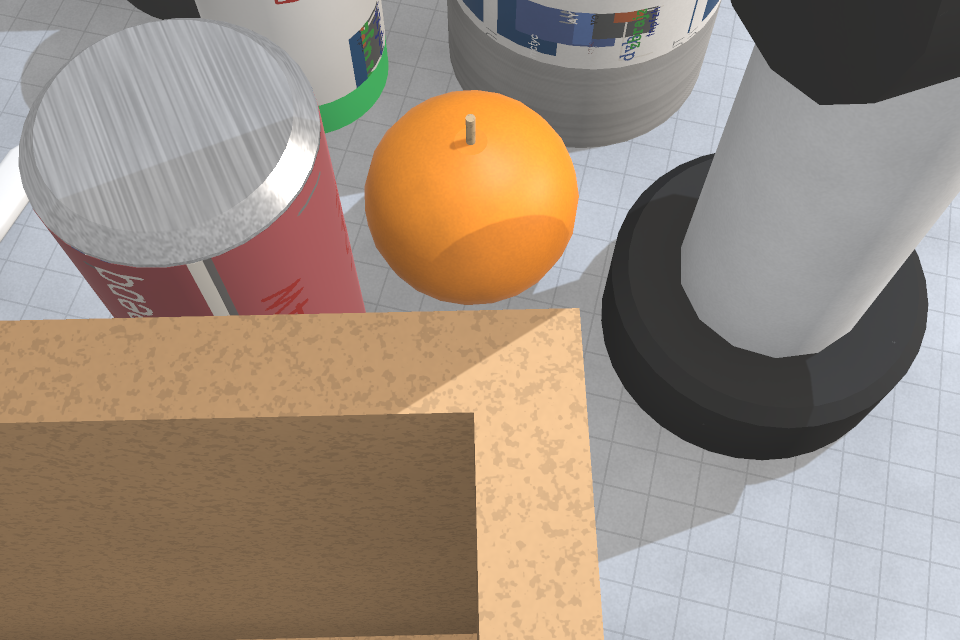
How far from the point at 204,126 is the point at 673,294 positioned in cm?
14.2

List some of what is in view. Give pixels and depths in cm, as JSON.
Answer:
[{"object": "can", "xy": [190, 175], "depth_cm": 17.3}]

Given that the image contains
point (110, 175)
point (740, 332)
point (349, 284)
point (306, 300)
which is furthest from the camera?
point (740, 332)

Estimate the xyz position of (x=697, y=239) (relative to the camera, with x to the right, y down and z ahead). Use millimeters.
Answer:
(54, -20, 255)

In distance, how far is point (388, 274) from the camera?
1.038 ft

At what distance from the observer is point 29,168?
176 millimetres

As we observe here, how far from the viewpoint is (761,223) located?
0.727 feet

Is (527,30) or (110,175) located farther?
(527,30)

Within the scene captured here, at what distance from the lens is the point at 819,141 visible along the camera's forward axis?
0.625 ft

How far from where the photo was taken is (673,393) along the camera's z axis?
27.0 cm

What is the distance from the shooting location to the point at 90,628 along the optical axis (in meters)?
0.245

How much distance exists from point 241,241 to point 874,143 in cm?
11.3

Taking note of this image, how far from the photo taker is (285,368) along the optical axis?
0.390 ft

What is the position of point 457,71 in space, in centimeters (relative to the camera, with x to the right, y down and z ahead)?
(-0.8, -8.4, 34.4)

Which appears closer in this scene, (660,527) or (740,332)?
(740,332)

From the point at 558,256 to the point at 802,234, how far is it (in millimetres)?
87

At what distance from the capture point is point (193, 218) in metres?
0.169

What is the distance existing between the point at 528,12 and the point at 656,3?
0.035 meters
